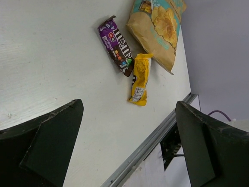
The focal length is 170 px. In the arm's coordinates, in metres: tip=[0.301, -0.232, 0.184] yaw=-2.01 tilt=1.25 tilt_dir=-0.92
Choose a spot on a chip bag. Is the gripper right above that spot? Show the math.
Chip bag: pixel (157, 20)
Going straight down, the gripper lands at: (39, 103)
Offset right in the image ≈ 0.232 m
Offset up in the image ≈ 0.202 m
Image right, in the arm's axes = (cos(yaw), sin(yaw)) = (cos(-2.01), sin(-2.01)) = (-0.425, -0.905)
Image up, in the arm's axes = (-sin(yaw), cos(yaw)) = (0.905, -0.425)
Move = offset right × image right + offset up × image up = 0.232 × (-0.425, -0.905) + 0.202 × (0.905, -0.425) = (0.084, -0.296) m
Target = tip + move = (0.301, -0.232) + (0.084, -0.296) = (0.385, -0.528) m
Length of the move = √(0.084² + (-0.296)²) = 0.308 m
Lined up (within 0.02 m)? 0.308 ≥ 0.02, so no
